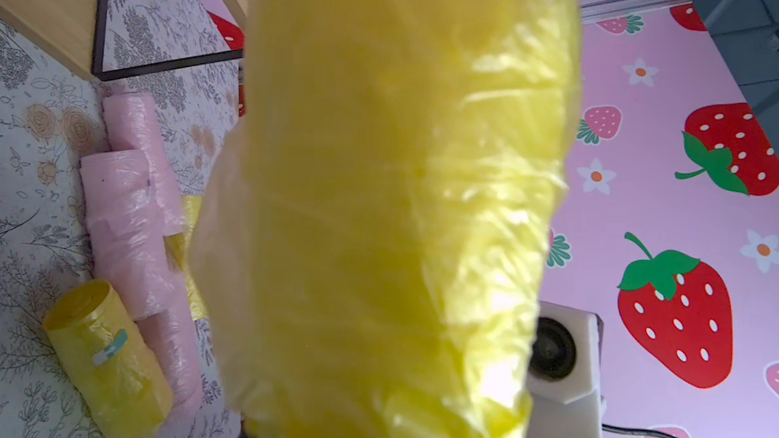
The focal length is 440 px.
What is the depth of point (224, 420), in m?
0.571
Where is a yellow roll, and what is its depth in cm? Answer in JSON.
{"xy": [108, 360], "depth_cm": 32.9}
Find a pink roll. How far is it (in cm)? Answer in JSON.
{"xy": [121, 211], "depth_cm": 37.1}
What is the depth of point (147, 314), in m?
0.374
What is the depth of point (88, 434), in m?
0.350
